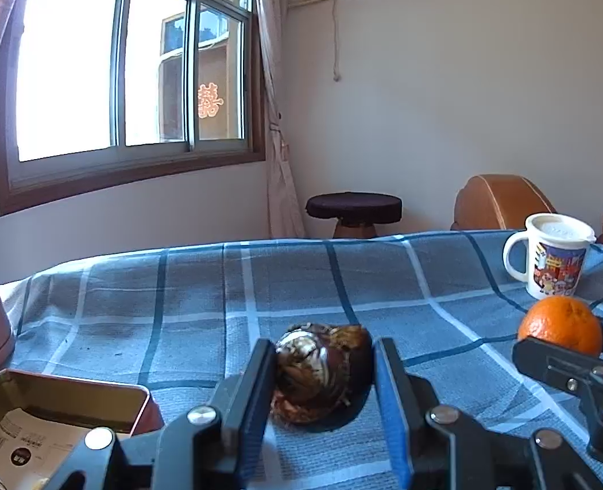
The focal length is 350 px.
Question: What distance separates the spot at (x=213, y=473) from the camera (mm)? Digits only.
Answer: 63

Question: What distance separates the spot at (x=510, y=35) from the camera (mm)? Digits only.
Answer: 1832

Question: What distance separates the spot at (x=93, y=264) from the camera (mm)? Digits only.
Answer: 396

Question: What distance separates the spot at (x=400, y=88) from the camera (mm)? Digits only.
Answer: 2243

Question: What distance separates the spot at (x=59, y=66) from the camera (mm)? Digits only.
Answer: 974

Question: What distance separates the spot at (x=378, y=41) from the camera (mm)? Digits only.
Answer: 2196

